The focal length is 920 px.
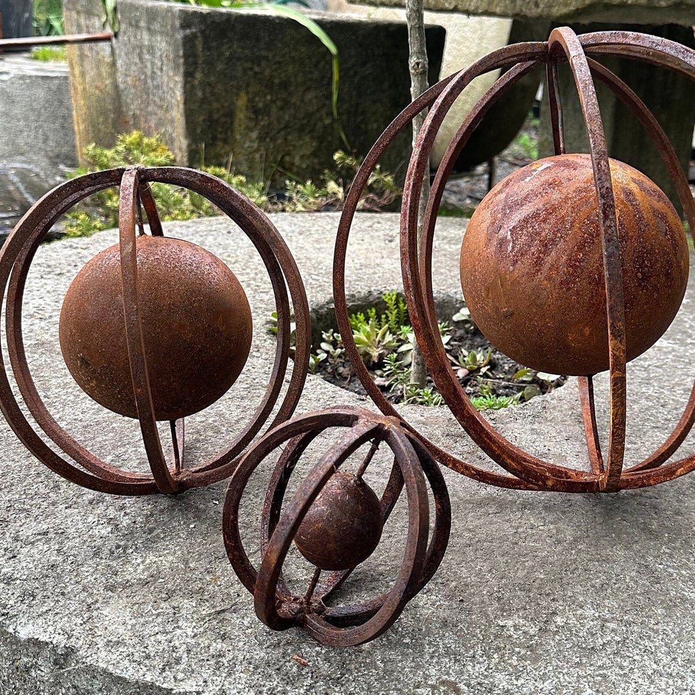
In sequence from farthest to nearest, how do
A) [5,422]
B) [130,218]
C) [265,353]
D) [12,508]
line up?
[265,353] > [5,422] > [12,508] > [130,218]

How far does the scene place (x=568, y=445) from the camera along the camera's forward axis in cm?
180

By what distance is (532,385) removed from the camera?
2.34 metres

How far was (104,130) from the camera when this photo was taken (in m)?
4.82

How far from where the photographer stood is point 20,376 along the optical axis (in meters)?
1.53

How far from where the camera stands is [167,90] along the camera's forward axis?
3877mm

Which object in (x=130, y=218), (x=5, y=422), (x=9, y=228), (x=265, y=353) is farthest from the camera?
(x=9, y=228)

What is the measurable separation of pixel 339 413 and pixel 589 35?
0.74 m

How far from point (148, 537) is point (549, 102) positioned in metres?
1.06

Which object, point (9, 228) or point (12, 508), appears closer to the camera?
point (12, 508)

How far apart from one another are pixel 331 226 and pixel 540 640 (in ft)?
6.72

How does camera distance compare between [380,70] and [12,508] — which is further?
[380,70]

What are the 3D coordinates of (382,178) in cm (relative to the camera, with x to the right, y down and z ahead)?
(15, -72, 390)

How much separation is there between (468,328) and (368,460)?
1.44 meters

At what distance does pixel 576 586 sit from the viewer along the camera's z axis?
4.52 feet

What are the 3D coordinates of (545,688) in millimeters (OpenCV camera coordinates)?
(252, 434, 1173)

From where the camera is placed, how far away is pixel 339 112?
4.01 metres

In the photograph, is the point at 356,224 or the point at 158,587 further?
the point at 356,224

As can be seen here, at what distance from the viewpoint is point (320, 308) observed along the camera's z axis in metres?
2.45

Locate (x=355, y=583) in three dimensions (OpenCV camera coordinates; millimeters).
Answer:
(12, 352, 1388)

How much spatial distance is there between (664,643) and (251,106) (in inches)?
120

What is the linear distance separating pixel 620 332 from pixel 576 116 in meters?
2.41

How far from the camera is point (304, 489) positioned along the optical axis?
112 centimetres
